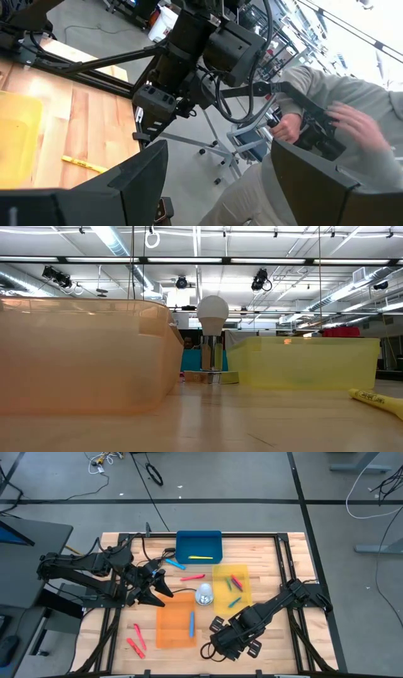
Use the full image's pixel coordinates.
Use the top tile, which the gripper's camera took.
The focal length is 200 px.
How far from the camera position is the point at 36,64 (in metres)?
0.56

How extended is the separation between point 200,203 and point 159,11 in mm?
3374

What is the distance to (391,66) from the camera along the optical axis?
146.01 inches

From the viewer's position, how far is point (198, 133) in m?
2.63

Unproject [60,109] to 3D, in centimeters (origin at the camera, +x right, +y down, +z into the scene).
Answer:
(-37.2, -1.4, 52.7)

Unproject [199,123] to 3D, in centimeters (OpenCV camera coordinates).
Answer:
(-4.4, 12.5, 281.6)

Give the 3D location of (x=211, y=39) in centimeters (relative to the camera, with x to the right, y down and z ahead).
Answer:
(1.1, -9.8, 26.5)

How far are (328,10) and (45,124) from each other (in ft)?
17.05

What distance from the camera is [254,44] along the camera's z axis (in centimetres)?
25.8

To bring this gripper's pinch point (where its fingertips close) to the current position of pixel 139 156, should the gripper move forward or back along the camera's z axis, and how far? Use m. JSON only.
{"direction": "back", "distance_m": 0.027}

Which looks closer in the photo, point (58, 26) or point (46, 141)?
point (46, 141)

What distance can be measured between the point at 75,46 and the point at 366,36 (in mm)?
4814

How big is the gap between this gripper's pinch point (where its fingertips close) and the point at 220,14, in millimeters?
205

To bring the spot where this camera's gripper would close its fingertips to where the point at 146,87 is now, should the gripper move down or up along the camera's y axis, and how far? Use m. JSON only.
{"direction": "up", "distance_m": 0.057}

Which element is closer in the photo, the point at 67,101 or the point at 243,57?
the point at 243,57

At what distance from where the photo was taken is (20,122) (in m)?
0.44

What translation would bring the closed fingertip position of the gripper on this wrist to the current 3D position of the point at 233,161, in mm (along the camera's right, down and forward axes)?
(368, 562, 2452)

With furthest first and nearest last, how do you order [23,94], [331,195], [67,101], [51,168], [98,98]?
[98,98]
[67,101]
[23,94]
[51,168]
[331,195]

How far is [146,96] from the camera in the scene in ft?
0.87

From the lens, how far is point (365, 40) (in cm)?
384.7

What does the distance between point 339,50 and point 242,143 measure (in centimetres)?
375.2

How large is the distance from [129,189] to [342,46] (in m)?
5.22

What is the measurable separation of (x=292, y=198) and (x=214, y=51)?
0.711 feet

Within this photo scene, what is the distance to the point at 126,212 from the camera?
61 millimetres

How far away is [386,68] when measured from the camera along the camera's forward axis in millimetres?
3756

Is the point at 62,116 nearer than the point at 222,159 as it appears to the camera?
Yes

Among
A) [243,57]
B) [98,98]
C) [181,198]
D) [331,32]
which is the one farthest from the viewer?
[331,32]
